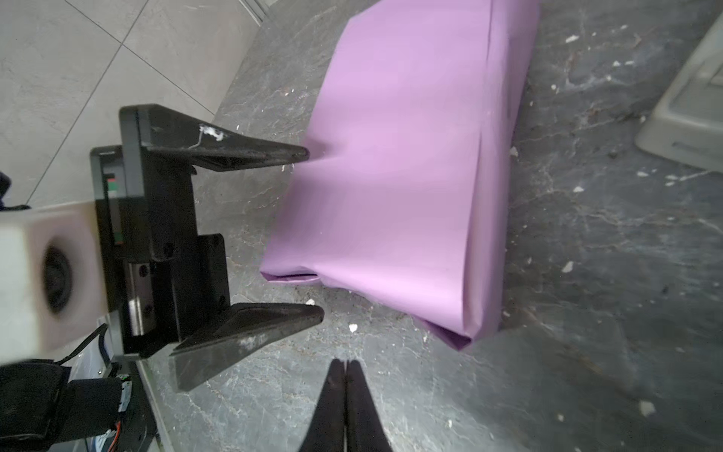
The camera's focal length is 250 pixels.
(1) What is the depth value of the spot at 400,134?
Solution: Roughly 137 millimeters from the viewpoint.
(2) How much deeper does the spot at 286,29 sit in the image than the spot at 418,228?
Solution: By about 390 millimeters.
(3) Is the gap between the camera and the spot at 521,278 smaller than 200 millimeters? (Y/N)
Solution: Y.
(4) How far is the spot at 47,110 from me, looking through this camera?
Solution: The camera is 453 millimeters from the spot at 47,110.
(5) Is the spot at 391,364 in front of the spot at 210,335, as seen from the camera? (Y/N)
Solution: N.
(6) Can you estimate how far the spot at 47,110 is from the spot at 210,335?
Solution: Just about 610 millimeters.
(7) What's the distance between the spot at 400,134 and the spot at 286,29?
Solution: I get 504 millimeters.
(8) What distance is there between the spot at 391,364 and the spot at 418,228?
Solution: roughly 111 millimeters
